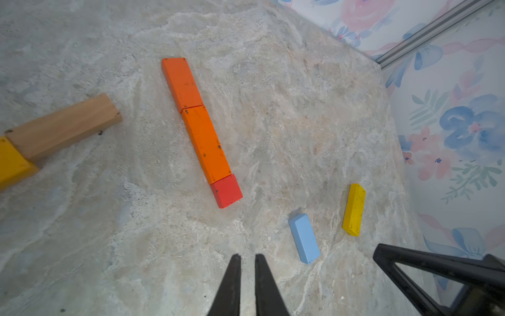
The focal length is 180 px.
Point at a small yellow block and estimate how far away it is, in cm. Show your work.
Position in the image: (351, 225)
Edge pixels: (350, 234), (358, 184)
Size in the image = √((358 − 350)² + (234 − 184)²) = 51 px
Physical size ≈ 9.5 cm
Distance from the camera = focal length × physical size ÷ size in the image = 180 × 9.5 ÷ 51 = 33.5 cm
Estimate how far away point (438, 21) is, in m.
0.48
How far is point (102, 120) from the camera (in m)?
0.17
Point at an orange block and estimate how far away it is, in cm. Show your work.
Position in the image: (177, 75)
Edge pixels: (172, 58), (191, 107)
Size in the image = √((191 − 172)² + (107 − 58)²) = 53 px
Physical size ≈ 6.0 cm
Distance from the camera = focal length × physical size ÷ size in the image = 180 × 6.0 ÷ 53 = 20.4 cm
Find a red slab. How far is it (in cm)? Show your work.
Position in the image: (225, 188)
Edge pixels: (214, 197), (238, 186)
Size in the image = √((238 − 214)² + (197 − 186)²) = 26 px
Physical size ≈ 3.1 cm
Distance from the camera = focal length × physical size ÷ size in the image = 180 × 3.1 ÷ 26 = 21.5 cm
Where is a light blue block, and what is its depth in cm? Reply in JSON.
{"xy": [302, 231], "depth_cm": 25.9}
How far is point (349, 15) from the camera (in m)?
0.45
